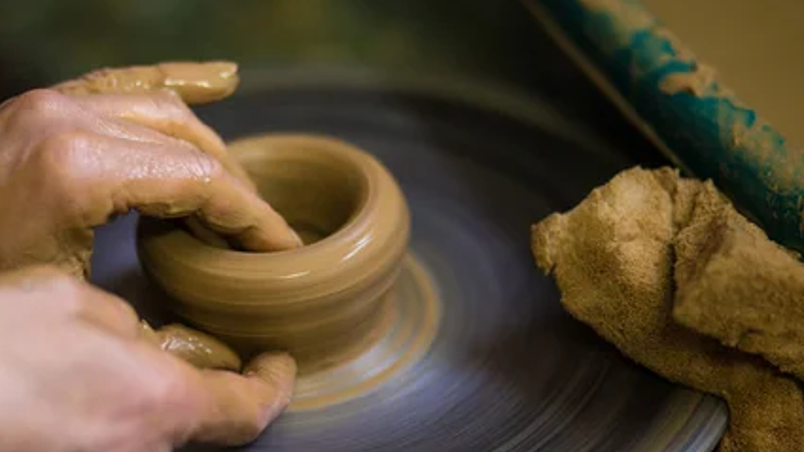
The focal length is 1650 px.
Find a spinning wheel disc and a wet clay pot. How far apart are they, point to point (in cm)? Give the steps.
Spinning wheel disc: pixel (415, 432), depth ≈ 60.5 cm
Wet clay pot: pixel (294, 280), depth ≈ 59.6 cm
Offset across the image ≈ 7.1 cm
Depth offset = 60.5 − 59.6 = 0.9 cm
Straight-line distance = √(offset across the image² + depth offset²) = √(7.1² + 0.9²) = 7.2 cm
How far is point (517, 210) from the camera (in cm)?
71.3
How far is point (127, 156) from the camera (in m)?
0.574
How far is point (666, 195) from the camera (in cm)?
60.6
